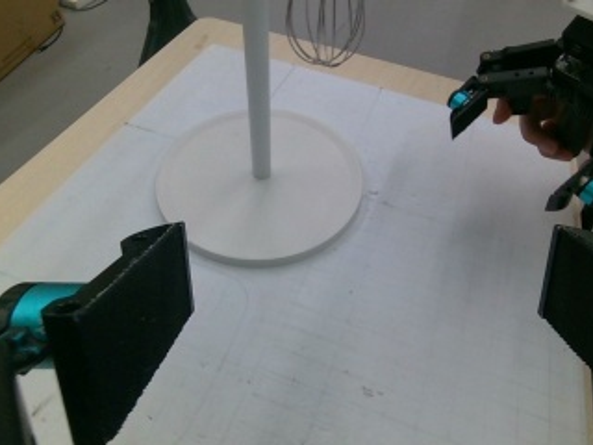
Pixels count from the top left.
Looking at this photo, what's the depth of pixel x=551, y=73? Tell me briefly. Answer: The camera is separated from pixel x=551, y=73 by 28.5 cm.
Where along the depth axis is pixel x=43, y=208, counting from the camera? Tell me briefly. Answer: Seen from the camera, pixel x=43, y=208 lies at a depth of 39.7 cm.
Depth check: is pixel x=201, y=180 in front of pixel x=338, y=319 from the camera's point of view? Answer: No.
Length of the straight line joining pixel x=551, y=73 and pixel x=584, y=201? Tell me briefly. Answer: The actual distance between pixel x=551, y=73 and pixel x=584, y=201 is close to 10.5 cm.
